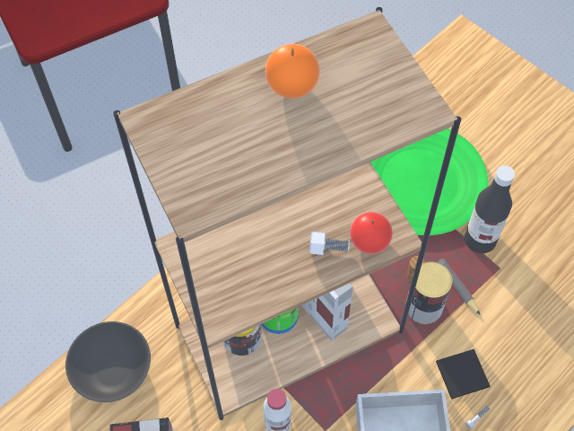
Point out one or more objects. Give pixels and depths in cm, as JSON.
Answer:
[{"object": "bolt", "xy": [325, 243], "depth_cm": 131.1}, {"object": "marker", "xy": [460, 287], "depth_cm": 164.4}]

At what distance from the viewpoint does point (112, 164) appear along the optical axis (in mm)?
2853

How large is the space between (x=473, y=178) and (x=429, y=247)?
16.9cm

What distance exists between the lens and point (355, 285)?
5.422 feet

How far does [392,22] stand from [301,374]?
183.5 centimetres

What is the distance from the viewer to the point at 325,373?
62.39 inches

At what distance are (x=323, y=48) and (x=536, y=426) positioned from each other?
2.596 feet

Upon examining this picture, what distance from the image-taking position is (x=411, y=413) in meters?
1.547

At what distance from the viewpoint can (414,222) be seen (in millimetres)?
1715

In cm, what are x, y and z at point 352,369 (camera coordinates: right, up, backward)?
(11.4, -26.5, -158.7)

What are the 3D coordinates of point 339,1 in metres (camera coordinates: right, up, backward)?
(0.180, 0.736, -3.170)

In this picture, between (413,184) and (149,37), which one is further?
(149,37)

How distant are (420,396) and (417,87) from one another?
24.49 inches

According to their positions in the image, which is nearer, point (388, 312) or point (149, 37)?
point (388, 312)

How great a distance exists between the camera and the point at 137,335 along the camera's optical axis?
62.18 inches

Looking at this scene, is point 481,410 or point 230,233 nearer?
point 230,233

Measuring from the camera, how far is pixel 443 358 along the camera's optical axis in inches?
62.61

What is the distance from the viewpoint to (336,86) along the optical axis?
108.3 centimetres
